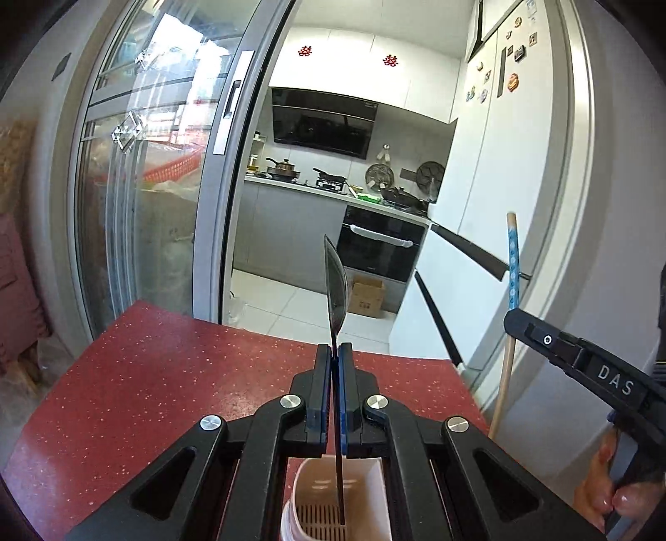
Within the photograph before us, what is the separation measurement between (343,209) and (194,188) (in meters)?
1.344

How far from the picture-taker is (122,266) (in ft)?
1.754

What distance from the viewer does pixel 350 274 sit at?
6.371 feet

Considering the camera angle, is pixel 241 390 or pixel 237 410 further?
pixel 241 390

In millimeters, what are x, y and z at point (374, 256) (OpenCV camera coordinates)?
(283, -207, 1867)

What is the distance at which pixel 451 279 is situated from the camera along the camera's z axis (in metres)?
0.859

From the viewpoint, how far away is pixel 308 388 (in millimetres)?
93

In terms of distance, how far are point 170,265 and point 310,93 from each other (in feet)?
5.752

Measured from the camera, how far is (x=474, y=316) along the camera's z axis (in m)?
0.626

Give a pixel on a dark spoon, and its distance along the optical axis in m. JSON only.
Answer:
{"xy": [336, 287], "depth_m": 0.109}

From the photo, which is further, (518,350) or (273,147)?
(273,147)

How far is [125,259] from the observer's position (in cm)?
52.9

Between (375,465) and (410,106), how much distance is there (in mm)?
2052

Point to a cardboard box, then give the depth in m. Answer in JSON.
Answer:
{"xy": [366, 298], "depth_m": 1.806}

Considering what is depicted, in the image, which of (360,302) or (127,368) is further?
(360,302)

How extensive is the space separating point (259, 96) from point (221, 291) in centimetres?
41.3

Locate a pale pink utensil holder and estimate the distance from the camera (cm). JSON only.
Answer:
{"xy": [375, 479], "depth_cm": 16.5}

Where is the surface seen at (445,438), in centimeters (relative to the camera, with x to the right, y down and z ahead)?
(3.4, 4.7, 6.4)

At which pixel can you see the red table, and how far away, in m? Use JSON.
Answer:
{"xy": [167, 375], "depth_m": 0.330}

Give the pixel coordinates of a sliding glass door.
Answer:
(146, 187)

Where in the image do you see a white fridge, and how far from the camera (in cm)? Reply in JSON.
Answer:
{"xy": [500, 167], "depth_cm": 60.7}

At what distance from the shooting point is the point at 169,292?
2.067 feet

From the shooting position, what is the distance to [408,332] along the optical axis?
3.914 ft
